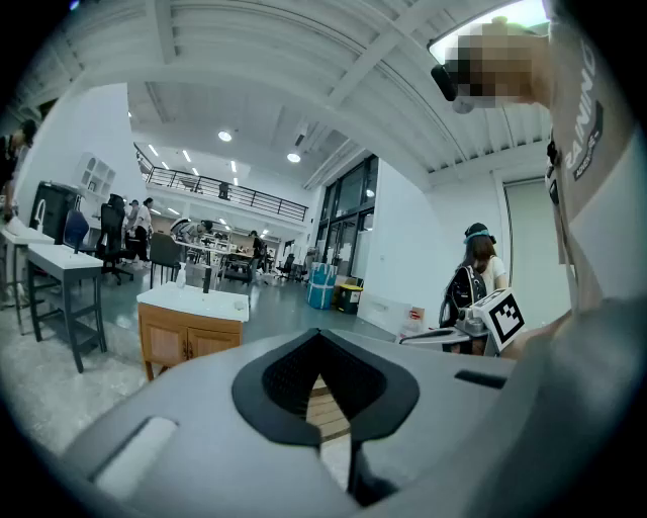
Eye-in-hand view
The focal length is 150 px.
Q1. Determine the distance from the spot at pixel (192, 296) to the spot at pixel (354, 267). Measure in m. Leave out the unit.
A1. 3.78

Q2. Give me the range from the camera to the spot at pixel (313, 154). Measure in m. Leave out the unit.
A2. 5.69

Q3. Let me know the depth of the spot at pixel (423, 266). Measure in m. Leave out the unit.
A3. 2.11

Q4. Compute the depth of the spot at pixel (192, 296) in camera coordinates. Measure in m. Leave out the unit.
A4. 0.77

Q5. Please identify which of the spot at pixel (354, 267) and the spot at pixel (309, 204) is nearest the camera.
A5. spot at pixel (354, 267)

Q6. Give the depth of the spot at pixel (345, 175) relative to the camera. Measure in m. Leave out the unit.
A6. 5.46

Q7. The spot at pixel (423, 266) to the spot at pixel (309, 204), how far, in m? Leave out the unit.
A7. 6.28

